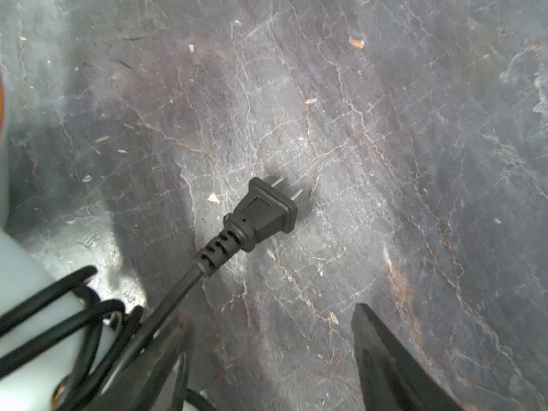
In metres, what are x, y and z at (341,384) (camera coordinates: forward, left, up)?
(0.129, -0.037, -0.091)

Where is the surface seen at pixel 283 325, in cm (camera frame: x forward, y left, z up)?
(12.7, -0.5, -6.0)

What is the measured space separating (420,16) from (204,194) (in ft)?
0.492

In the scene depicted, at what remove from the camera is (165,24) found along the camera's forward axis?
0.393 feet

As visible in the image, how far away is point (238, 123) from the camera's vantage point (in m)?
0.123

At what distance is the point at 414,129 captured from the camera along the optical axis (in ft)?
0.419

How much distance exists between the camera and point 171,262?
12.3 centimetres

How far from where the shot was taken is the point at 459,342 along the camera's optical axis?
13.2 centimetres

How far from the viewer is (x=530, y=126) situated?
0.131m

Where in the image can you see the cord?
(172, 301)

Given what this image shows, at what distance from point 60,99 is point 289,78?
12.3 centimetres

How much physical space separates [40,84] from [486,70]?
24.3cm

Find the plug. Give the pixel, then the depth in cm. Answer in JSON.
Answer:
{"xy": [264, 210], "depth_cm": 11.2}

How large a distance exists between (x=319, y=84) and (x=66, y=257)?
0.161 metres

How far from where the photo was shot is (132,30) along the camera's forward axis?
0.390ft

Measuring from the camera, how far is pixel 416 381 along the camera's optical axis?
0.066 meters
